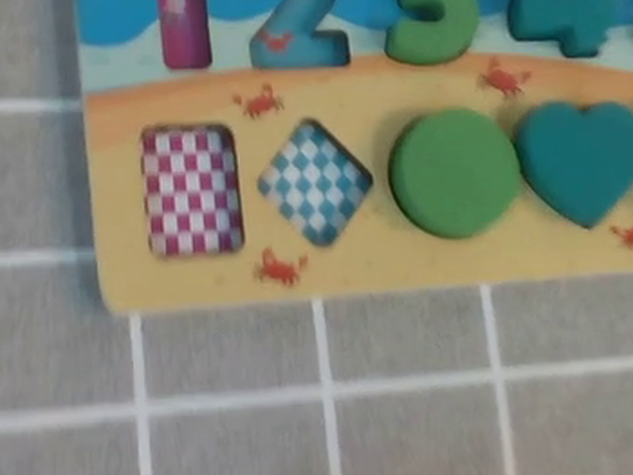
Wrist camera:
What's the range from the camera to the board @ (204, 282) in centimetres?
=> Close to 28.8 centimetres.
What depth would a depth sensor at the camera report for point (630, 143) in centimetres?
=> I'd say 31.9 centimetres.
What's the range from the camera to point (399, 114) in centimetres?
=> Roughly 31.3 centimetres from the viewpoint.
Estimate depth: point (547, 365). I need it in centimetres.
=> It's roughly 30.5 centimetres from the lens.
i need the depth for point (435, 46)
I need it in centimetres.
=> Close to 31.5 centimetres.
